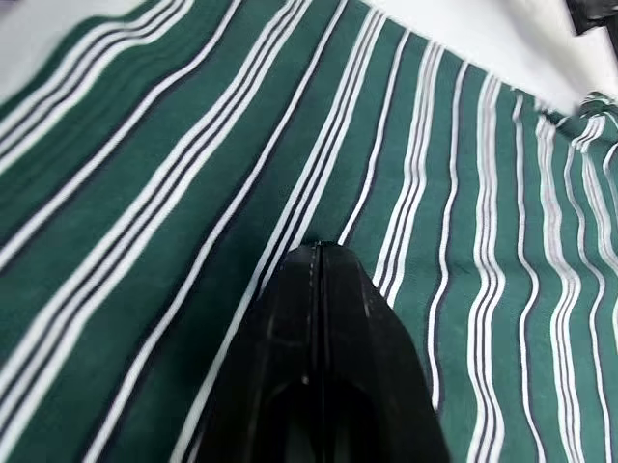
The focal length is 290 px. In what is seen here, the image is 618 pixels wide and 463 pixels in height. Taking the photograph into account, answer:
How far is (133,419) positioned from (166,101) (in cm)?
9.1

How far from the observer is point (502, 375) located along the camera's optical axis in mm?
114

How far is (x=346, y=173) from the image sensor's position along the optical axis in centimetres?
11.5

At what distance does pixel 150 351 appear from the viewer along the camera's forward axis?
73 millimetres

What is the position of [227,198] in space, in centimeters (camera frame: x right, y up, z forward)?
(-2.6, 1.5, 9.3)

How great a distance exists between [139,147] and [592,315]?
20.9 cm

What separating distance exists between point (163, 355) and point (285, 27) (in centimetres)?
13.3

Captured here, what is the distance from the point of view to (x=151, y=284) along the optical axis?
7.7cm

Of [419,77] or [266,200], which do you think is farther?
[419,77]

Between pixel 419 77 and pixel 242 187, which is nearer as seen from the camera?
pixel 242 187

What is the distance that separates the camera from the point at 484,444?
3.99 inches

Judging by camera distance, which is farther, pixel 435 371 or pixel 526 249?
pixel 526 249

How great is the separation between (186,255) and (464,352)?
4.08 inches

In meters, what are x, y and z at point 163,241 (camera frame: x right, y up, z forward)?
(-0.041, 0.001, 0.082)

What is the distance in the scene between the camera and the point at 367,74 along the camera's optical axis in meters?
0.138

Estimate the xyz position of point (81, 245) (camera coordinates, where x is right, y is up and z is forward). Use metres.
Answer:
(-0.058, 0.000, 0.075)

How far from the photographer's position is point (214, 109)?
101mm

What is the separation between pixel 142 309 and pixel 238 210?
0.126 ft

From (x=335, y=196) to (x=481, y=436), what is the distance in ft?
0.325

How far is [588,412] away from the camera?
126 millimetres

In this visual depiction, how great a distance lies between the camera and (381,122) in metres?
0.132
